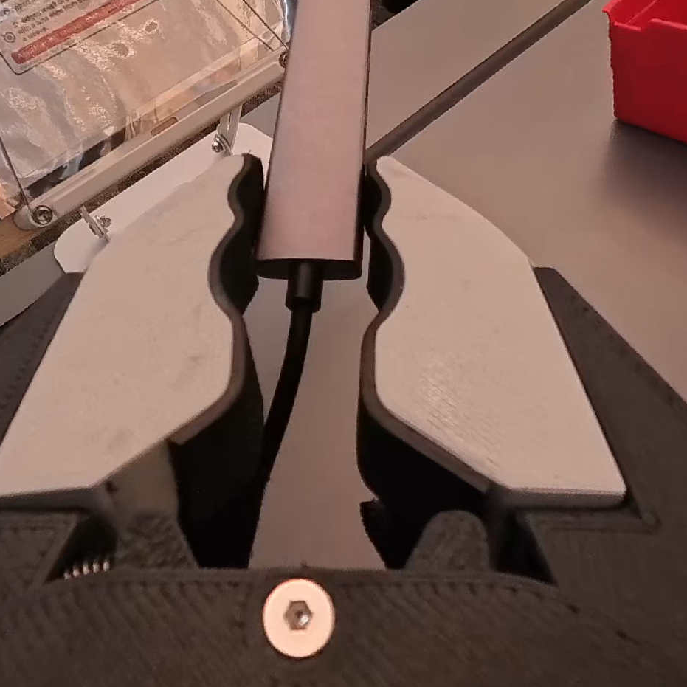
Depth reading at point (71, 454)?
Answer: About 2.8 in from the camera.
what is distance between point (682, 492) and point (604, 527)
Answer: Close to 0.4 in.
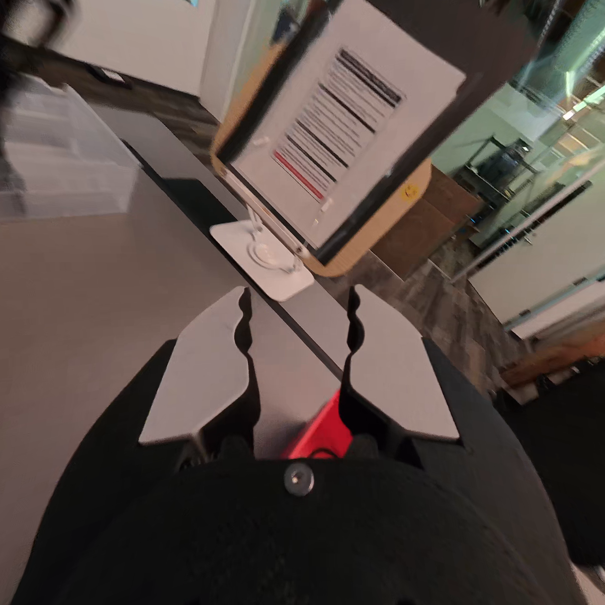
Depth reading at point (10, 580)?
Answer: About 7.5 in from the camera.
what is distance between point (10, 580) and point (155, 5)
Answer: Close to 141.1 in.
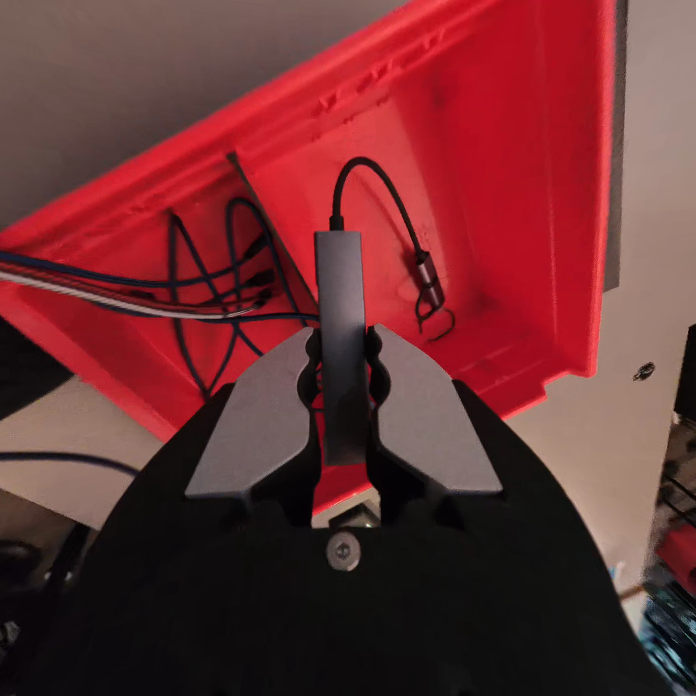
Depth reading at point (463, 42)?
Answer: About 6.0 in from the camera.
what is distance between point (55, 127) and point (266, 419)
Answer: Close to 8.4 in.
